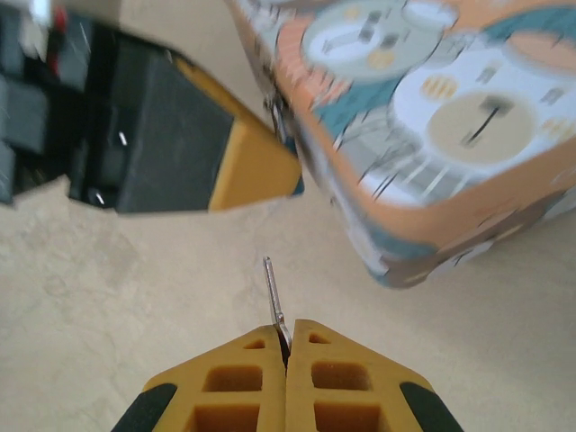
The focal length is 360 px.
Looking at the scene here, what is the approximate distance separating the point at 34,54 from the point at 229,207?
77 mm

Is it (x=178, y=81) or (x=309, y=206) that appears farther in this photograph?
(x=309, y=206)

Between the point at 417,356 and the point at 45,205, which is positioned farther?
the point at 45,205

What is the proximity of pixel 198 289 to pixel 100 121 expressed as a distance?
0.153m

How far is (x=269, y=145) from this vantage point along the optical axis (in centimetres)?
13.4

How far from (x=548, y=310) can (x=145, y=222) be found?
28.2 centimetres

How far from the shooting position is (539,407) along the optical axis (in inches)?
5.53

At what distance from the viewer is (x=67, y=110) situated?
0.113 metres

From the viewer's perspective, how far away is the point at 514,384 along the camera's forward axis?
0.480 ft

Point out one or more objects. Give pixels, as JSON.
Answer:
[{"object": "tin", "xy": [432, 117]}, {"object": "key", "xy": [273, 292]}]

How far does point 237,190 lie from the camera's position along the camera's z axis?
135 millimetres

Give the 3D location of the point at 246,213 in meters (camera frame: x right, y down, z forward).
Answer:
(-0.028, 0.000, 0.250)

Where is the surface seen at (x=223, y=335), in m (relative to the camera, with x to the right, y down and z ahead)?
(-0.040, 0.078, 0.228)

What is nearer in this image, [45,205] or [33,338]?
[33,338]

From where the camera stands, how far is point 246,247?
241 mm

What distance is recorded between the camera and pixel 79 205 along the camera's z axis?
14.61 inches

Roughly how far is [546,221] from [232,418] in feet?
0.534

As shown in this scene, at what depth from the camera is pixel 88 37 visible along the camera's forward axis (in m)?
0.110
